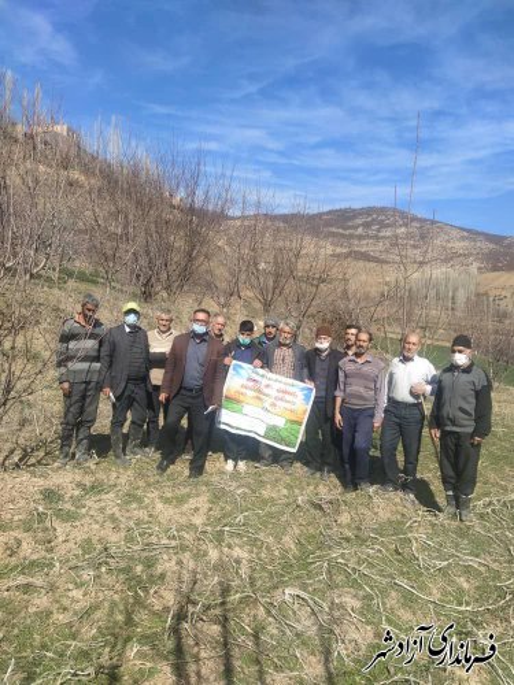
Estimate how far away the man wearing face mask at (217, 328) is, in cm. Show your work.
Opposite edges: (219, 313), (217, 339)
Actual span ~ 35.4 cm
Span in the image = sqrt((219 - 217)**2 + (339 - 313)**2) = 26 px
Focal length ~ 510 px
Distance = focal length * actual span / span in the image = 510 * 35.4 / 26 = 694.4 cm
